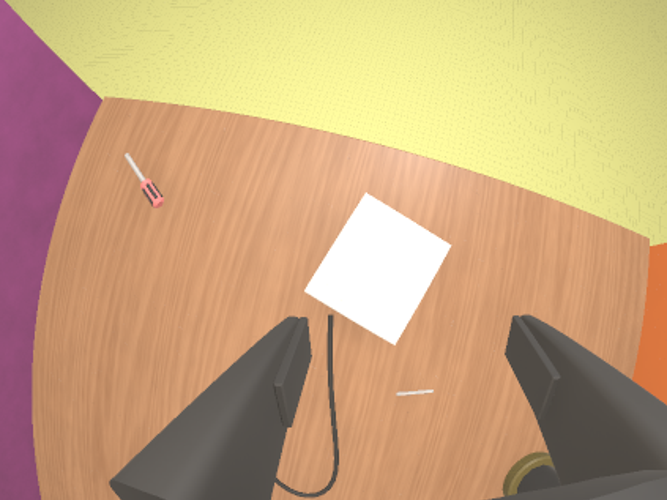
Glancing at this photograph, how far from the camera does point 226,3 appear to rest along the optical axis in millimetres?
1446

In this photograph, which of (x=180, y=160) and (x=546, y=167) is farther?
(x=546, y=167)

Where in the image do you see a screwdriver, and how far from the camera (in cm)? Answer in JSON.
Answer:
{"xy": [147, 185], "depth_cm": 38.6}

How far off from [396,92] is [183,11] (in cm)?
127.8

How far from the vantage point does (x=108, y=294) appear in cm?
38.7

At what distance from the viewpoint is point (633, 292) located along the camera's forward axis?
37.7 centimetres

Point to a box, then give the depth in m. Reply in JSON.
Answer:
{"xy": [379, 268], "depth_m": 0.304}

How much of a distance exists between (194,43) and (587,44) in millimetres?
2261

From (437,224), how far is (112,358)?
453 mm

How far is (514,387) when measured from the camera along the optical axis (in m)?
0.36

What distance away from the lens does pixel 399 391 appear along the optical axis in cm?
36.9

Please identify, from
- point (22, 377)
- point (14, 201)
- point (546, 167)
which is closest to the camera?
point (14, 201)

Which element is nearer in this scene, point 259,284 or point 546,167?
point 259,284

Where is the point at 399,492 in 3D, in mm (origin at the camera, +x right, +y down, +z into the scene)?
(74, 306, 350)

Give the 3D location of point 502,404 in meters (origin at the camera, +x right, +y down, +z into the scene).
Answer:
(0.206, 0.197, 0.363)

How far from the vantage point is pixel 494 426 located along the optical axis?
14.14 inches

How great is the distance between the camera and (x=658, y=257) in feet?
1.35

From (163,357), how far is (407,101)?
1.34 meters

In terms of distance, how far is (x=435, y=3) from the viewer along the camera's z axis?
143.7cm
